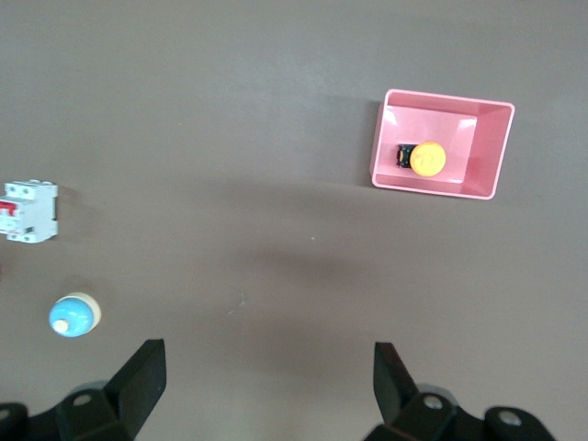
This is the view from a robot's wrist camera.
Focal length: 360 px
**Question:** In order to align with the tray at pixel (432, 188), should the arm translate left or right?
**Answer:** right

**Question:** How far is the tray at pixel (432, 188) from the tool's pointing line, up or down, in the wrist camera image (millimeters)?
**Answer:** 68 mm up

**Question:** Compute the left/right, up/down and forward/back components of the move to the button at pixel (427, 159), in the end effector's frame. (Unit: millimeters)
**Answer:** 158 mm right; 102 mm up; 241 mm forward

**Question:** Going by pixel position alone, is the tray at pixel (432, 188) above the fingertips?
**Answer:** yes

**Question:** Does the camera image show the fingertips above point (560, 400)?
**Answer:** yes

